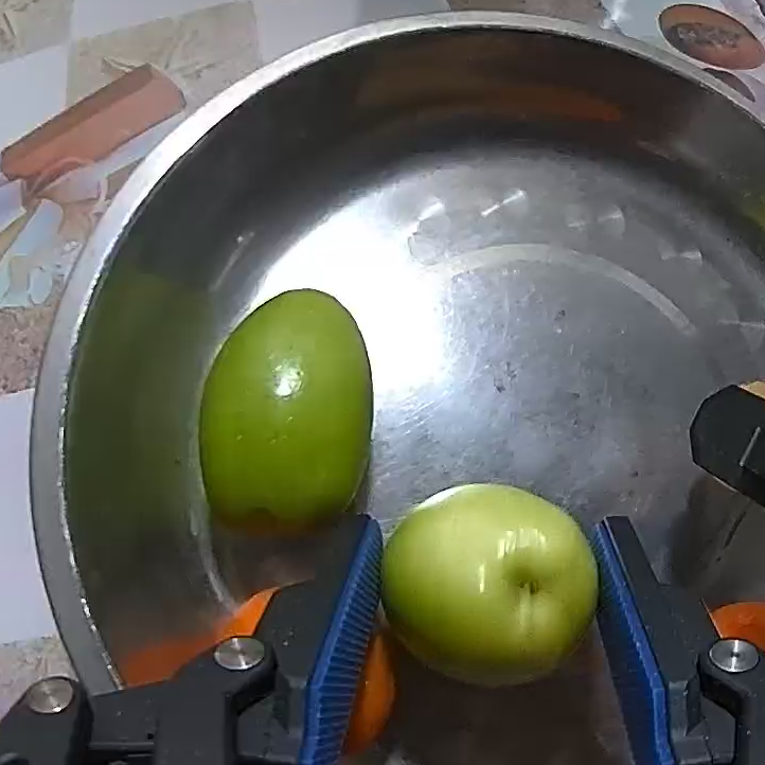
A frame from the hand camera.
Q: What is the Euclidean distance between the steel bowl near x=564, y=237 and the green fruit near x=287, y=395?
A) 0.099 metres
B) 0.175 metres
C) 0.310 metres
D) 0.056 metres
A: A
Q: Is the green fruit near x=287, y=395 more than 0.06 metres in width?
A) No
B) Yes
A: A
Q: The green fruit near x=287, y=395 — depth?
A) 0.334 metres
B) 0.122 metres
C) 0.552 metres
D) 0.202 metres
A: B
